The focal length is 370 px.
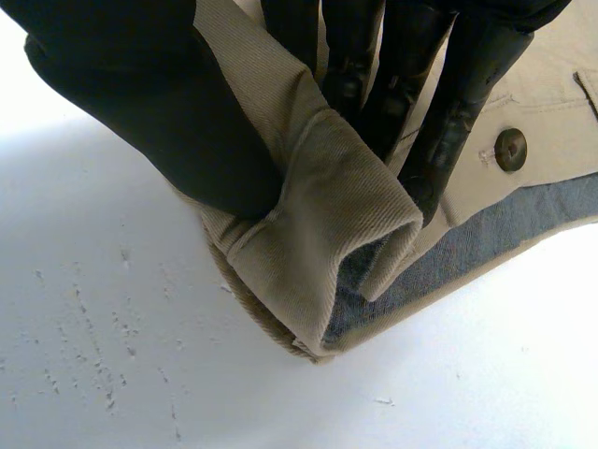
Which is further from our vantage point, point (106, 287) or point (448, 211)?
point (448, 211)

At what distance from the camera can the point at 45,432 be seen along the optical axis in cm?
9.7

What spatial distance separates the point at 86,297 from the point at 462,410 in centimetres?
13.4

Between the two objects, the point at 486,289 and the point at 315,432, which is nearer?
the point at 315,432

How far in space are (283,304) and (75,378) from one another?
0.061 meters

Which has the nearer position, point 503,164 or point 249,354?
point 249,354

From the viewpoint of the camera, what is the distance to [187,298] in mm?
112

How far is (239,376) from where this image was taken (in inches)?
4.39

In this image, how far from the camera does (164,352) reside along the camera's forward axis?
10.7cm

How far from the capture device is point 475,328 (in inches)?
5.79

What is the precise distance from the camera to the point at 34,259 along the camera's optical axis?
0.103 metres

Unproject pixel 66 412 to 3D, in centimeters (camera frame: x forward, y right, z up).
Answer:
(9.8, -6.2, -5.2)

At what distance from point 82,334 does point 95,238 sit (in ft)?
0.089

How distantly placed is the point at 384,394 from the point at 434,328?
32 millimetres

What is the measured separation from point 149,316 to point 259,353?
0.035m

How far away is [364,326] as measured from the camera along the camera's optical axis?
0.419 feet

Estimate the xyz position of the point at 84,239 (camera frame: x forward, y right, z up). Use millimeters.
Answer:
(108, -62, -5)

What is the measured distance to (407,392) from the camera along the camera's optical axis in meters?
0.129

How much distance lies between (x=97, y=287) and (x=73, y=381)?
26 mm

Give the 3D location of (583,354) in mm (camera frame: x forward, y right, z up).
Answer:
(165, 131, -60)

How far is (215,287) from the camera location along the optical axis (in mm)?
116
